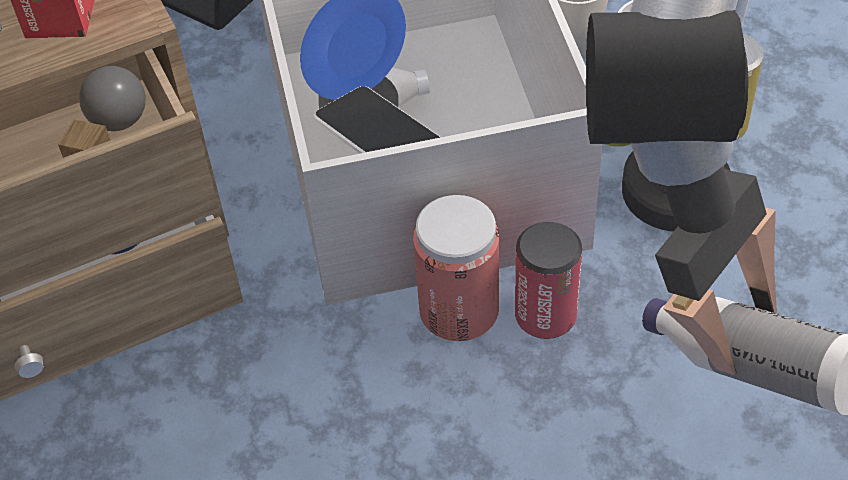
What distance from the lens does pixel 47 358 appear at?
135.3 centimetres

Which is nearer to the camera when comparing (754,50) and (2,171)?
(2,171)

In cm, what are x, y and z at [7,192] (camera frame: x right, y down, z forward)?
(-36.5, -4.2, 117.0)

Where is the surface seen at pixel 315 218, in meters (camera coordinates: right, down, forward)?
(-0.108, -0.021, 1.328)

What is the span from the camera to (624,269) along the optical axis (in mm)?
1456

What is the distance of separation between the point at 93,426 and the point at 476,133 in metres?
0.492

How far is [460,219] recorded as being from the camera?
4.322ft

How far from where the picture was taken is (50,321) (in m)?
1.315

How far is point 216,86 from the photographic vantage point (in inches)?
65.21

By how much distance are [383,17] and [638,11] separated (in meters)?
0.667

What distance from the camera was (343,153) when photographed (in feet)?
5.165

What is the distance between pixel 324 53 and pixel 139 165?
0.421m

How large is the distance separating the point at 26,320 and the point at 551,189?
540 millimetres

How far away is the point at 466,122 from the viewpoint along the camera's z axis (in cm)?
159.6

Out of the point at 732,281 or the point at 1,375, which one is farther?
the point at 732,281

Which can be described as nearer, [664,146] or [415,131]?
[664,146]

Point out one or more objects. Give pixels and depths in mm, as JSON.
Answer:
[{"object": "bottle", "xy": [769, 352], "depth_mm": 1051}, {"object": "phone", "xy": [370, 122], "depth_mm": 1461}]

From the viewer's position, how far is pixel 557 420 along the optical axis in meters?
1.343
